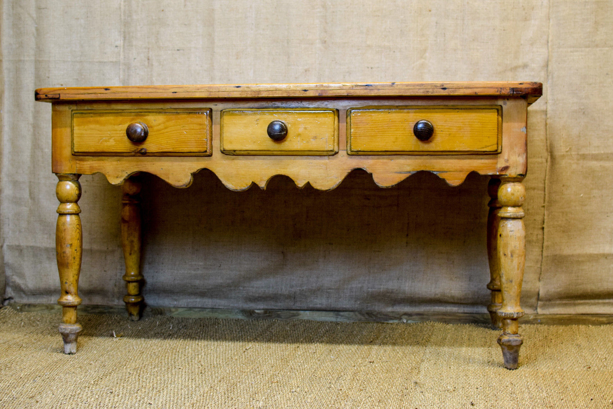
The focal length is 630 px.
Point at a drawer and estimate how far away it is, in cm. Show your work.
Pixel: (433, 139)
Edge pixels: (347, 132), (501, 129)
Apparent size = √((501 - 347)² + (132 - 129)²) = 154 px
True size ≈ 41.3 cm
Distance from the camera = focal length × true size / apparent size = 630 × 41.3 / 154 = 169.0 cm
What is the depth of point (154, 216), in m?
2.301
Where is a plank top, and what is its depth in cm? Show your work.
Pixel: (288, 92)
Edge pixels: (38, 92), (542, 89)
Apparent size = √((542 - 38)² + (92 - 89)²) = 504 px
True size ≈ 135.0 cm
Distance from the camera = focal length × true size / apparent size = 630 × 135.0 / 504 = 168.8 cm
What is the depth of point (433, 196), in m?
2.209
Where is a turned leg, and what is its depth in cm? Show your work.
Pixel: (512, 266)
Edge pixels: (510, 178), (510, 368)
Apparent size = 368 - 178 = 190 px
True size ≈ 50.7 cm
Distance from the camera = focal length × true size / apparent size = 630 × 50.7 / 190 = 168.1 cm
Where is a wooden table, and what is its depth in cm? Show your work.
Pixel: (293, 152)
Edge pixels: (54, 156), (525, 159)
Apparent size = √((525 - 54)² + (159 - 156)²) = 471 px
True size ≈ 128.3 cm
Distance from the camera = focal length × true size / apparent size = 630 × 128.3 / 471 = 171.6 cm
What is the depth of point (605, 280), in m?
2.156
